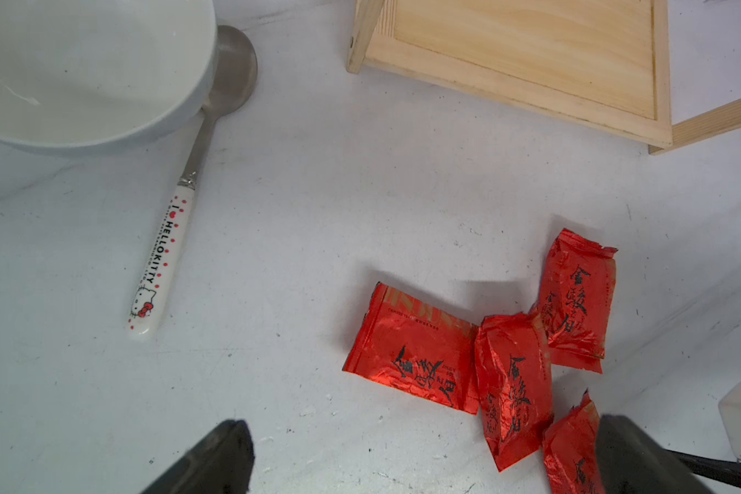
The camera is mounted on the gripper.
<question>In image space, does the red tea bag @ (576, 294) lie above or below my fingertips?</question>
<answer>above</answer>
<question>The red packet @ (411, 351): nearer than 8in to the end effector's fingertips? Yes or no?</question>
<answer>yes</answer>
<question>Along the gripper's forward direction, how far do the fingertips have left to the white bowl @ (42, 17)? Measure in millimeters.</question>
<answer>around 157mm</answer>
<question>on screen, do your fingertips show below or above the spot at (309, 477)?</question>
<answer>above</answer>
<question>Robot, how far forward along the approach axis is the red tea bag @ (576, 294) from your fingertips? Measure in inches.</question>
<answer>around 6.4in</answer>
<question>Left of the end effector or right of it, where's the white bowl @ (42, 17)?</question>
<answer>left</answer>
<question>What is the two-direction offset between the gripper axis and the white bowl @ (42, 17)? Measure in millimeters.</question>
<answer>left by 194mm; up by 91mm</answer>
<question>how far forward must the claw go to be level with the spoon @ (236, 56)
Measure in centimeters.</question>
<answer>around 17.9cm</answer>
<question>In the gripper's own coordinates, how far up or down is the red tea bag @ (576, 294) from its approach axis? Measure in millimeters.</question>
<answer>down by 81mm</answer>
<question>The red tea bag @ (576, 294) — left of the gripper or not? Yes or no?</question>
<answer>no</answer>
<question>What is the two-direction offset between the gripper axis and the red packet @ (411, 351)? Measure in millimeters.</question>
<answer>right by 1mm; down by 84mm</answer>
